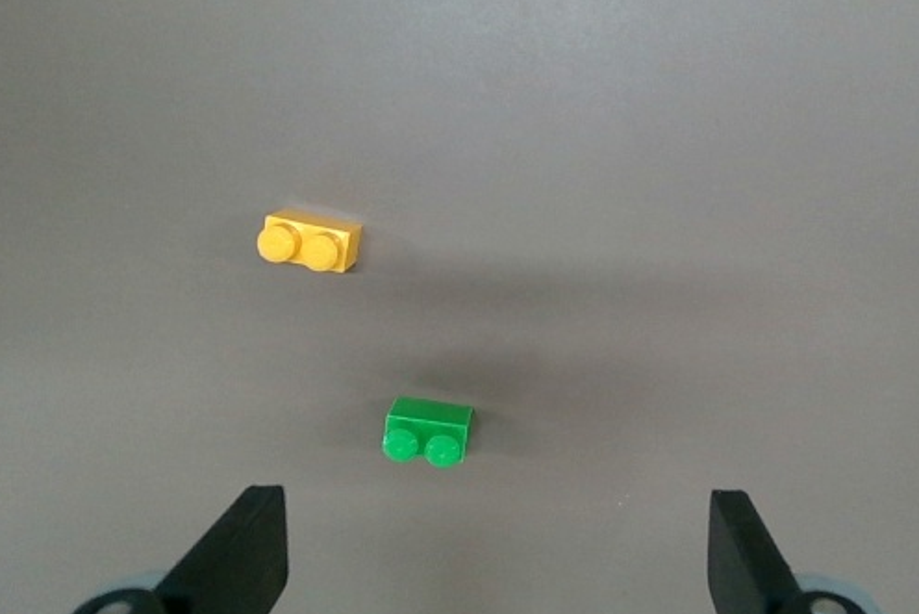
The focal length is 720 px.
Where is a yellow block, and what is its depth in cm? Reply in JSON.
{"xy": [295, 236], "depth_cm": 51.6}
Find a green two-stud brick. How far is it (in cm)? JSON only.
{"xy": [427, 429], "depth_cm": 54.3}
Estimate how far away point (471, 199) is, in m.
0.557
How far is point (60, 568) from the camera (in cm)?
60.3
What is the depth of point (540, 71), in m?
0.541
